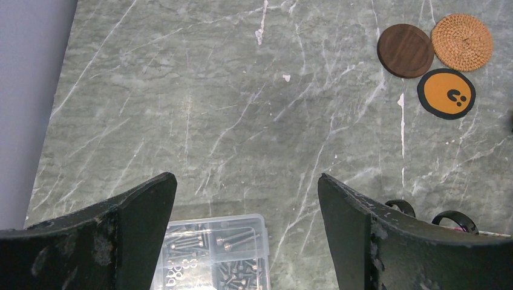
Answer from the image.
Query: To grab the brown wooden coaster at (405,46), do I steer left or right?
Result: Right
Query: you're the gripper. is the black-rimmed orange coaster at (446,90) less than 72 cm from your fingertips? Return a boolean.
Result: True
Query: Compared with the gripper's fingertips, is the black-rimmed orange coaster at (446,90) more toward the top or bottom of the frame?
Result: Top
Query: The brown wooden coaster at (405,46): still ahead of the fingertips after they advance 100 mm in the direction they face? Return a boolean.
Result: True
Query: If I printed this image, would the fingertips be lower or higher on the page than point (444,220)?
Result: Higher
